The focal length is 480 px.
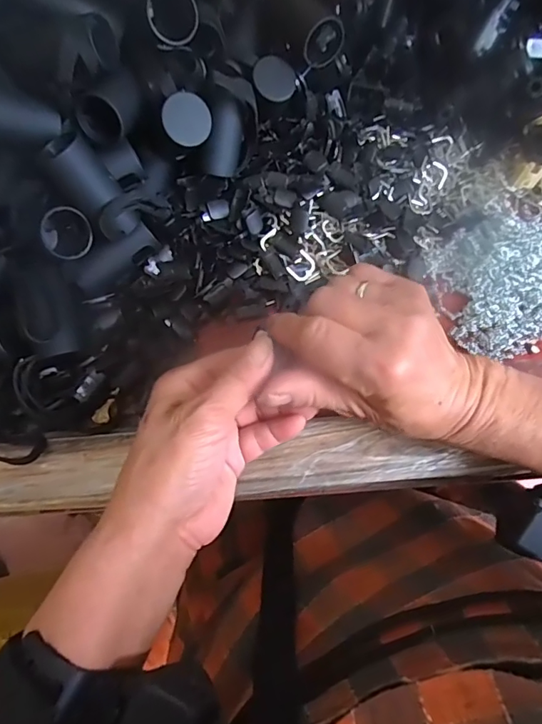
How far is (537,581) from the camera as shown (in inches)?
11.24

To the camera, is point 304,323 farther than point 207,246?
No

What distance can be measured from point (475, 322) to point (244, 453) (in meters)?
0.190

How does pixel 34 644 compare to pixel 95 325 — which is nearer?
pixel 34 644

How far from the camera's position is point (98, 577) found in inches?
7.65

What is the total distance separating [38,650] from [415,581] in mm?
209

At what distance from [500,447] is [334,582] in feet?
0.469

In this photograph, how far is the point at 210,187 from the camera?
345mm

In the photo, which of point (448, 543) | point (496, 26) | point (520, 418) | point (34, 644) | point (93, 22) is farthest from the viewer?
point (496, 26)

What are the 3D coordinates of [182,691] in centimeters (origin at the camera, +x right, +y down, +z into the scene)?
(-3.4, 12.9, 18.6)

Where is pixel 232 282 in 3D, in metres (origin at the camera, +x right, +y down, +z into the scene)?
(-0.028, -0.057, 0.341)

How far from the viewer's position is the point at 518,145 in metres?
0.363

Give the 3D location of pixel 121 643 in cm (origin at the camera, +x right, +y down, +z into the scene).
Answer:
(-6.3, 11.9, 20.1)

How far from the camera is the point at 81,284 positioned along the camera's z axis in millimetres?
321

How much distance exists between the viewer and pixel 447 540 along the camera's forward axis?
32.3 cm

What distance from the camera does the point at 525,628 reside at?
10.14 inches

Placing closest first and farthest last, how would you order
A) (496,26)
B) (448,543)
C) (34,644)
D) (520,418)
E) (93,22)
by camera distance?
(34,644)
(520,418)
(93,22)
(448,543)
(496,26)

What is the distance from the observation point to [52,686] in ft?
0.597

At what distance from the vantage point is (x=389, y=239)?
1.148 ft

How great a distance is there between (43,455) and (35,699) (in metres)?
0.146

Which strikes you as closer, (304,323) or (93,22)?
(304,323)

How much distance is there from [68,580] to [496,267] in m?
0.320

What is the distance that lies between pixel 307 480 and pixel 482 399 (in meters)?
0.113
